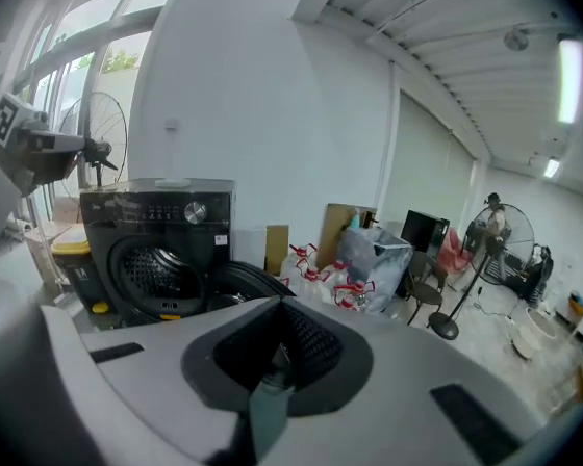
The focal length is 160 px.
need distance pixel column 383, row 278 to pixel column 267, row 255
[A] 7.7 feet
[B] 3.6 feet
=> [B]
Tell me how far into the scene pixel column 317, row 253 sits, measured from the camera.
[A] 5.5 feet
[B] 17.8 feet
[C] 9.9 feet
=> [A]
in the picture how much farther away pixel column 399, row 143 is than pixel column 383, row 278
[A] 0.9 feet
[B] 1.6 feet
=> [A]
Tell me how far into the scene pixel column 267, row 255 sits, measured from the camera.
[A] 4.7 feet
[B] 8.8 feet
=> [A]
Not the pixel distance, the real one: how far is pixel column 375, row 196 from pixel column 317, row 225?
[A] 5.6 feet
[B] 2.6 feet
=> [B]
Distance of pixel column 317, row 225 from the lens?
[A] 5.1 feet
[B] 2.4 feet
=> [A]
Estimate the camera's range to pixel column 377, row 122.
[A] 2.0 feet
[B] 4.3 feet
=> [B]
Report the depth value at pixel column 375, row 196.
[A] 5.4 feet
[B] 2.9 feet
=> [A]
